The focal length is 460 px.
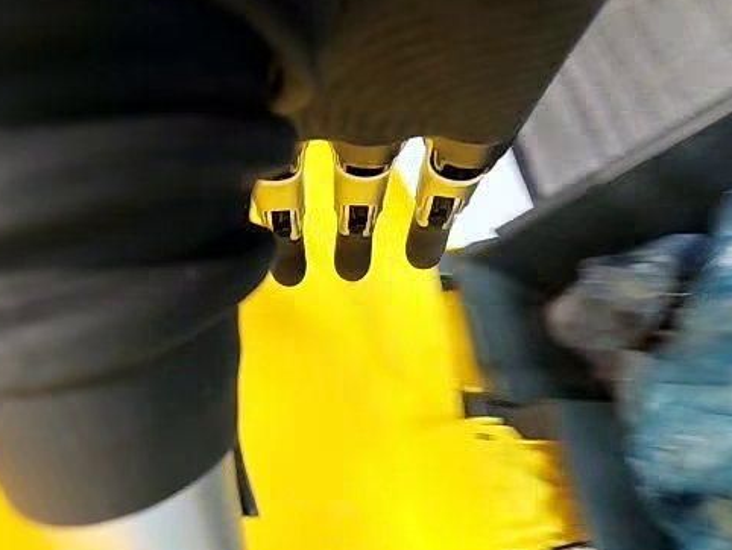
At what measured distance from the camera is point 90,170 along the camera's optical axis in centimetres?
4.1

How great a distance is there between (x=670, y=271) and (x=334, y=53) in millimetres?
333

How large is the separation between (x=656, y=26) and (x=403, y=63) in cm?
80.1

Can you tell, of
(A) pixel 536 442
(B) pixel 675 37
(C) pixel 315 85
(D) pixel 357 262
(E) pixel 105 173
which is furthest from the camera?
(B) pixel 675 37

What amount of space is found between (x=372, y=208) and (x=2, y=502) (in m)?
0.177

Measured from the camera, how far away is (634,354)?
0.345 metres

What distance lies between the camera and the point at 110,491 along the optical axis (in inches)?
2.06

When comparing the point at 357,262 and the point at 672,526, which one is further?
the point at 672,526

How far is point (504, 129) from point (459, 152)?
0.019 metres

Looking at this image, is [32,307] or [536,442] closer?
[32,307]

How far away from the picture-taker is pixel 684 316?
316mm

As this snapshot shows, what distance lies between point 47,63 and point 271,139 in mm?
25

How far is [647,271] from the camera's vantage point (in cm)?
33.2

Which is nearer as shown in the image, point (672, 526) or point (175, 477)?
point (175, 477)

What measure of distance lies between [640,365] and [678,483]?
0.080 m

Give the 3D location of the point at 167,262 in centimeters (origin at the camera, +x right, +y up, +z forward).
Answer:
(-2.2, 0.1, 4.9)

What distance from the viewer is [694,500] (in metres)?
0.313

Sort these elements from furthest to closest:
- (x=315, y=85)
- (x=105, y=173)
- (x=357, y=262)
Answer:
(x=357, y=262)
(x=315, y=85)
(x=105, y=173)

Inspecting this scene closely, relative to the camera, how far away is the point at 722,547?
0.984 feet

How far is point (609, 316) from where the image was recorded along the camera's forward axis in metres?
0.353

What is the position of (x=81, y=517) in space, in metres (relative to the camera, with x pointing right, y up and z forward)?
(-0.035, -0.030, 0.052)

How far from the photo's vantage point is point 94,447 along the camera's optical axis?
50 millimetres

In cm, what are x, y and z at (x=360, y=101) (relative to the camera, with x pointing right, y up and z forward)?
(-0.1, 2.8, 7.6)
